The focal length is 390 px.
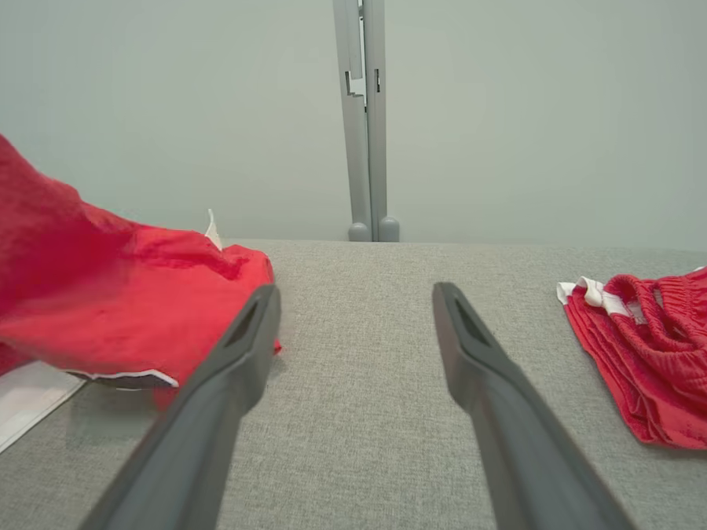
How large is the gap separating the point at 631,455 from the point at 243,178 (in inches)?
26.28

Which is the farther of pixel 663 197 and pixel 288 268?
pixel 663 197

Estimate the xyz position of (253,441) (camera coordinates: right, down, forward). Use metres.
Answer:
(-0.055, 0.097, 0.210)

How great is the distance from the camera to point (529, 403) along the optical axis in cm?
7.0

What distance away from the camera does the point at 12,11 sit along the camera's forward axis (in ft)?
1.96

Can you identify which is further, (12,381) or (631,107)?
(631,107)

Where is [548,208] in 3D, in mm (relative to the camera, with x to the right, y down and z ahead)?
(340, -98, 679)

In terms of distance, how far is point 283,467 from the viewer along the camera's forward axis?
0.20 metres

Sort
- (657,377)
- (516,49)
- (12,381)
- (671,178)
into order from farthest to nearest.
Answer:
(671,178)
(516,49)
(12,381)
(657,377)

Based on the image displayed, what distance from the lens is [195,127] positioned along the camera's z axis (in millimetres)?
668

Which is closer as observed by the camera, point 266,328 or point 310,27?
point 266,328

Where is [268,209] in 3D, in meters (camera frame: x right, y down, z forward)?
(-0.163, -0.106, 0.735)

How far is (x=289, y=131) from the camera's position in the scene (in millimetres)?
652

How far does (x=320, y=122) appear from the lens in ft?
2.09

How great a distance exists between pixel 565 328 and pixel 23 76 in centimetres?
92.0

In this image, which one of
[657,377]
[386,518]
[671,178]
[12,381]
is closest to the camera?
[386,518]

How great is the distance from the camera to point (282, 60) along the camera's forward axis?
595 millimetres

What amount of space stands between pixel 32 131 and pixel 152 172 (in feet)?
0.82

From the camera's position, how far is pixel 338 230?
74.0cm

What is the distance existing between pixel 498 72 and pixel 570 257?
1.142 feet

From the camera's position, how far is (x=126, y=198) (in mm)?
764

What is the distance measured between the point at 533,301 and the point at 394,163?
42.5 centimetres

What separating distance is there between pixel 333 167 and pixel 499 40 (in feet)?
1.03
